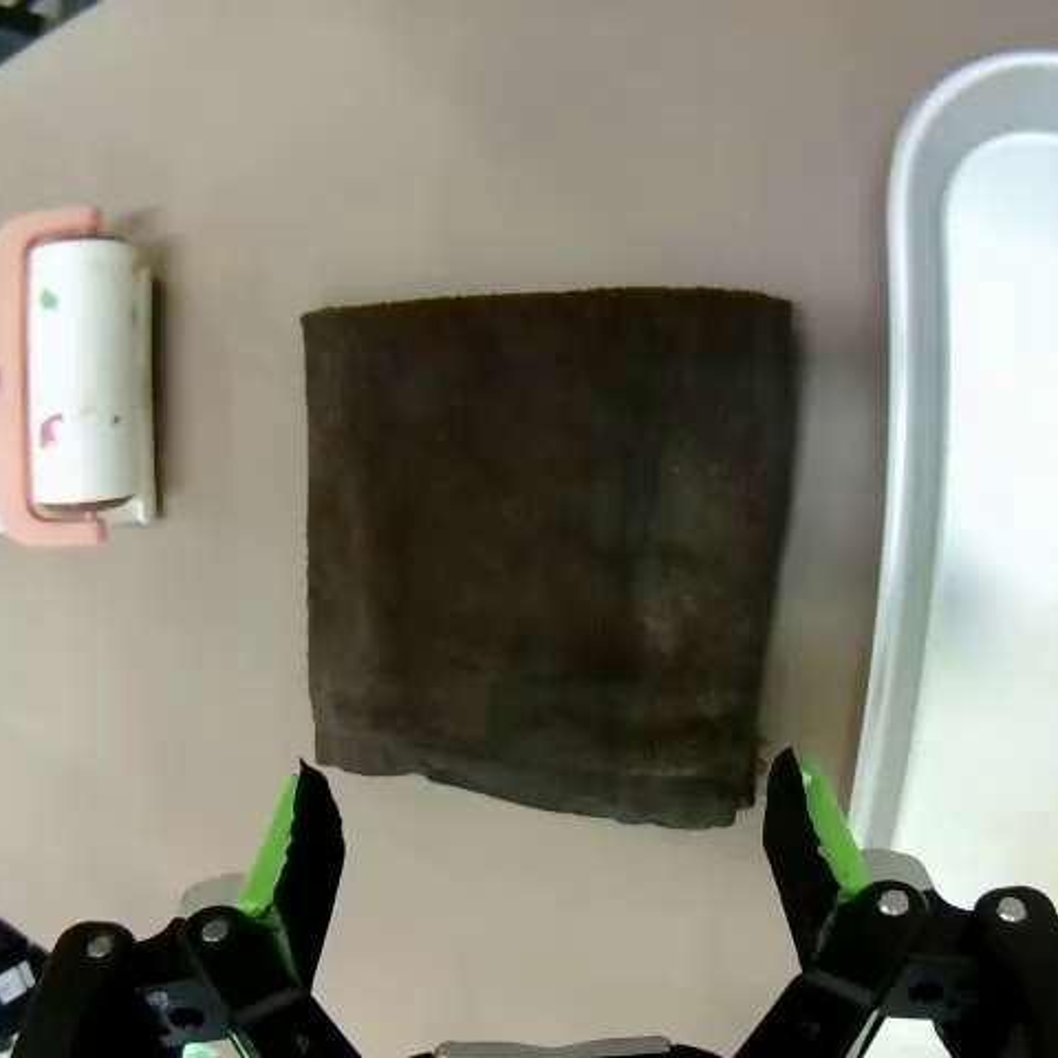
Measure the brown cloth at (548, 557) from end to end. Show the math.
Physical span ≈ 16.4 cm
Opposite edges: (548, 294), (548, 807)
Span in the image = 807 - 294 = 513 px
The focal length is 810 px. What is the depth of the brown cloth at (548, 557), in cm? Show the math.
Distance = focal length · physical span / span in the image = 810 · 16.4 / 513 = 25.9 cm
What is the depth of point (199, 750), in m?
0.34
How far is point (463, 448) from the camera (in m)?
0.25
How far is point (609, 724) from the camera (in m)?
0.24
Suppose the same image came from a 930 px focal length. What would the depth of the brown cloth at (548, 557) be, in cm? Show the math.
Distance = focal length · physical span / span in the image = 930 · 16.4 / 513 = 29.7 cm
